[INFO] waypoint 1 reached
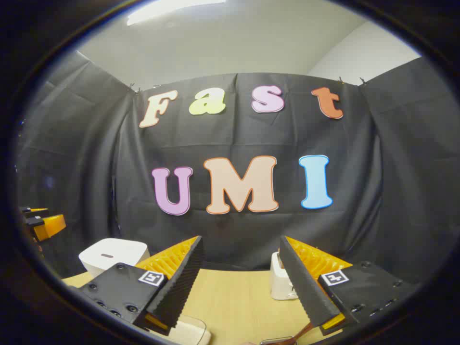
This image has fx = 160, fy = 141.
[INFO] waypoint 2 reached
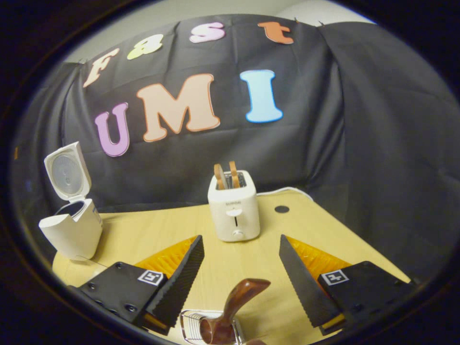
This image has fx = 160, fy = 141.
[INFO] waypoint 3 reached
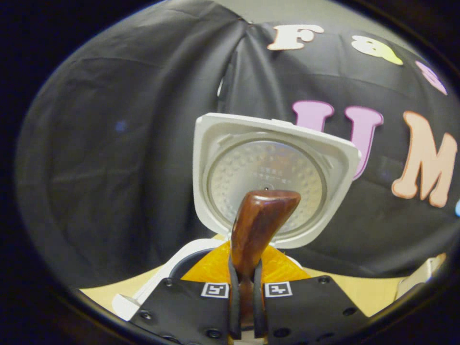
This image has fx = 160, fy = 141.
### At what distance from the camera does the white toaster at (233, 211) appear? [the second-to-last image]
360 millimetres

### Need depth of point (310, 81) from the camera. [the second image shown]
548 millimetres

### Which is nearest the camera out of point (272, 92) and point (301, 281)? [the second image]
Point (301, 281)

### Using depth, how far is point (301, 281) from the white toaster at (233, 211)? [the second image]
294 millimetres

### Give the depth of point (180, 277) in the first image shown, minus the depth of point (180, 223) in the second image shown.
-440 millimetres

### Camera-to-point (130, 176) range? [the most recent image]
406 millimetres

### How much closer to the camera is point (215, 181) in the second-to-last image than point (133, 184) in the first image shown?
415 millimetres

